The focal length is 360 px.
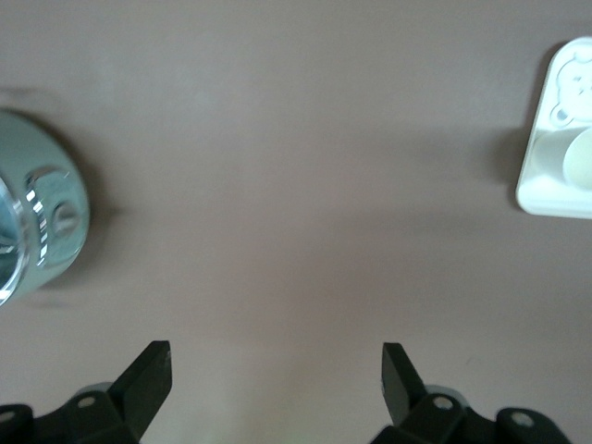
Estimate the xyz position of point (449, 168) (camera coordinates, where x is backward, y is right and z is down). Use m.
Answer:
(-0.489, 0.206, -0.078)

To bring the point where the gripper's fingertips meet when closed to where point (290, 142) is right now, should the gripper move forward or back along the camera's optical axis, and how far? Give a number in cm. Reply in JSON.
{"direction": "forward", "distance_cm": 31.8}

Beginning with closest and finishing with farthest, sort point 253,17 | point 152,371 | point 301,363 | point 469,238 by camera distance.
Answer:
1. point 152,371
2. point 253,17
3. point 469,238
4. point 301,363

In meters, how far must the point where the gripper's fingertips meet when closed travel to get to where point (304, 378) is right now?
0.472

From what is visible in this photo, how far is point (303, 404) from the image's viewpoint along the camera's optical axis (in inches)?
24.06

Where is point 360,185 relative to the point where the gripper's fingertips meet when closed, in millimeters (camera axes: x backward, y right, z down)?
(-334, 95, -118)

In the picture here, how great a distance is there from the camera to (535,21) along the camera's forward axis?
43.5 cm

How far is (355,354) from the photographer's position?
0.579m

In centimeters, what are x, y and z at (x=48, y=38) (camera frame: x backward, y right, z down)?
(-44.9, -31.6, -23.6)

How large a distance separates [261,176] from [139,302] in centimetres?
28.0

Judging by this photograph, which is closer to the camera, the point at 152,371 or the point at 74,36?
the point at 152,371

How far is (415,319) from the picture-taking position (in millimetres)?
558

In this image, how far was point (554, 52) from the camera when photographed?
0.445m

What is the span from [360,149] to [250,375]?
1.324ft

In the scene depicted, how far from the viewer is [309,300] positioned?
0.551 metres

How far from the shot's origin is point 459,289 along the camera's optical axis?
1.779ft

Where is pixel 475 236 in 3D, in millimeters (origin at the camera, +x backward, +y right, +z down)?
(-517, 256, 15)

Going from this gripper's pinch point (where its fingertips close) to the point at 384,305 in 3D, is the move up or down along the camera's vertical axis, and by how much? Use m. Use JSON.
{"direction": "down", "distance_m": 0.061}

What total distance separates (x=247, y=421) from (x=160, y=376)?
1.835 feet

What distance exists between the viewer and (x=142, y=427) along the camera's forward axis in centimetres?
12.7

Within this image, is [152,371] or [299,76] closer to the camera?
[152,371]

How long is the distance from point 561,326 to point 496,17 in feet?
1.521

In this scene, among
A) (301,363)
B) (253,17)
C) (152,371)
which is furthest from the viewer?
(301,363)

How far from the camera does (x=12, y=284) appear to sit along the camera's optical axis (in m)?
0.402

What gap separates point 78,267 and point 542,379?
76.5 centimetres

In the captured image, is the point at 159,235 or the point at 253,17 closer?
the point at 253,17

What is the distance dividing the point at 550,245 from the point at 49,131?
0.725m
